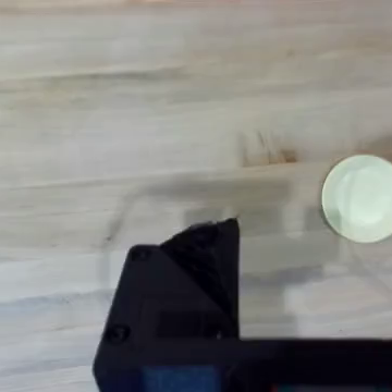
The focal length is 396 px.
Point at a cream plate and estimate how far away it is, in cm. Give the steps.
Location: (364, 198)
Opposite edges: (364, 155), (364, 242)
Size in the image = 242 − 155 = 87 px
Actual size ≈ 11.5 cm
Depth = focal length × actual size / size in the image = 396 × 11.5 / 87 = 52.3 cm
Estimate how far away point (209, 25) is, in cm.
52.0
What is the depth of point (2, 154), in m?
0.50
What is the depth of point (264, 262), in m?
0.51
